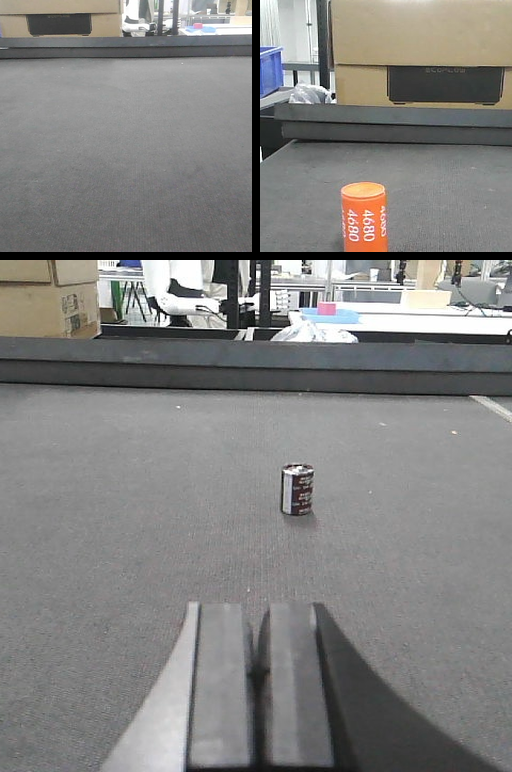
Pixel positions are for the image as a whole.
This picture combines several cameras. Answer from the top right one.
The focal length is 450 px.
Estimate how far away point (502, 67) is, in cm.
93.8
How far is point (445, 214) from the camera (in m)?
0.60
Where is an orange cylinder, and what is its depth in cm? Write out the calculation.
Position in the image: (363, 225)
Edge pixels: (343, 225), (386, 224)
Size in the image = sqrt((386 - 343)^2 + (225 - 224)^2) = 43 px
Real size ≈ 4.4 cm
Distance from the camera = focal length * real size / size in the image = 450 * 4.4 / 43 = 46.0 cm
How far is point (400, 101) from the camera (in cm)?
97.6
